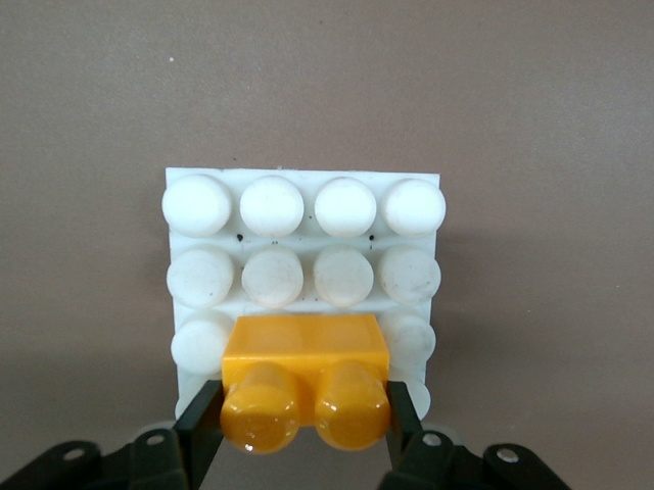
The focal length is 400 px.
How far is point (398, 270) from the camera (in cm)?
17.8
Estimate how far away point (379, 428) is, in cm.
13.5
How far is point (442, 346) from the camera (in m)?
0.212
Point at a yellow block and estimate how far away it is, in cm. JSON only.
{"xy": [296, 370], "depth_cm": 14.7}
